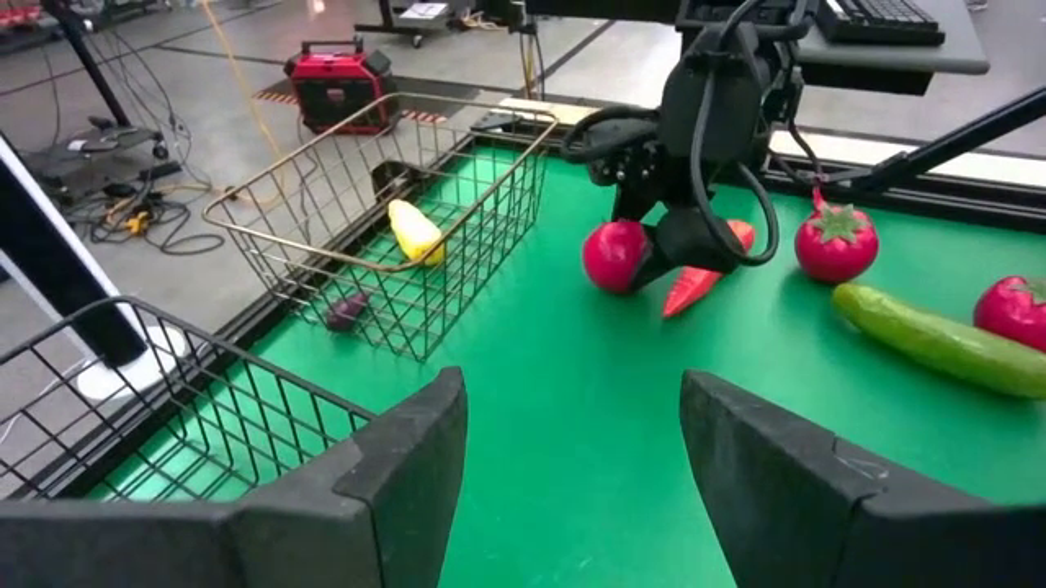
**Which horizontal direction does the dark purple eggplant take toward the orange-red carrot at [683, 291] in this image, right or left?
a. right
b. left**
a

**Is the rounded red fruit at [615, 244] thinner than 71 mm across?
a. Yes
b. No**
a

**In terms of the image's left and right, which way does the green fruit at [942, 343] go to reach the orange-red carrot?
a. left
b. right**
a

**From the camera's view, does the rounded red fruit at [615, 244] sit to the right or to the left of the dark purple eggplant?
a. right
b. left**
a

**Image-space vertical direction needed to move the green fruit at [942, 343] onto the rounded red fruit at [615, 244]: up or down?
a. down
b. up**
b

